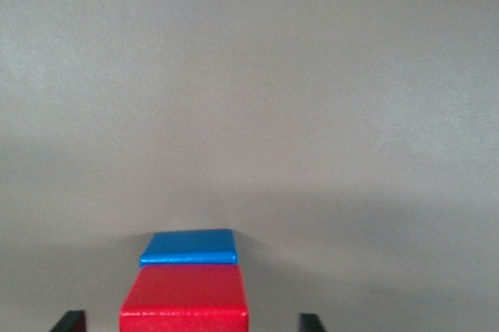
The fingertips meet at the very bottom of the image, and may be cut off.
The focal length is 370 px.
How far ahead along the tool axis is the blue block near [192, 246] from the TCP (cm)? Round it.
4
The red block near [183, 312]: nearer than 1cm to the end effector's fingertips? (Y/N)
N
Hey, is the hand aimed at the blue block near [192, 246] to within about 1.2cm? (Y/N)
N
